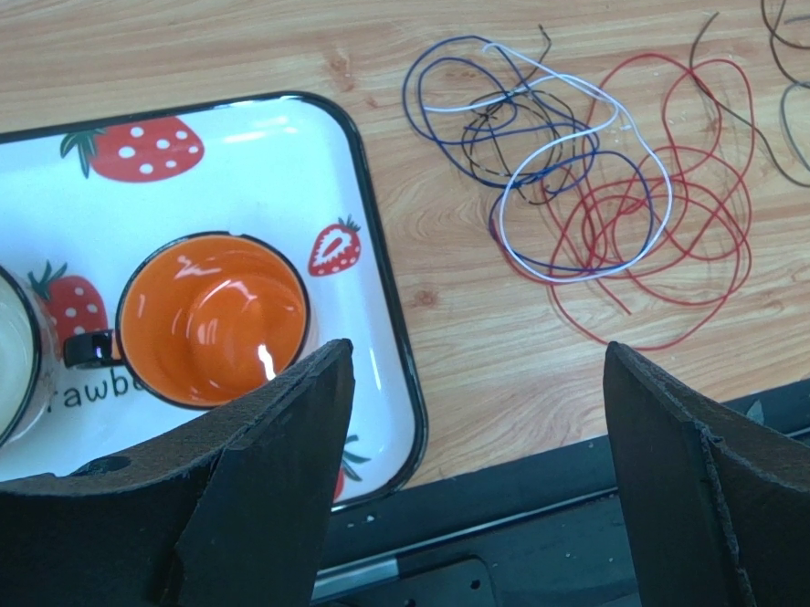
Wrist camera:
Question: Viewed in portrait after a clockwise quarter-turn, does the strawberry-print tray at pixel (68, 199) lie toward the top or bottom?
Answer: Top

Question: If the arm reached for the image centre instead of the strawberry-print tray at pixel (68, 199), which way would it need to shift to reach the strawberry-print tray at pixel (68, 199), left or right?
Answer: Left

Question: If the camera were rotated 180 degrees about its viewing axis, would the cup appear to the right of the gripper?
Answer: Yes

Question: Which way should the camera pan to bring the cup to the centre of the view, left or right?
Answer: Left

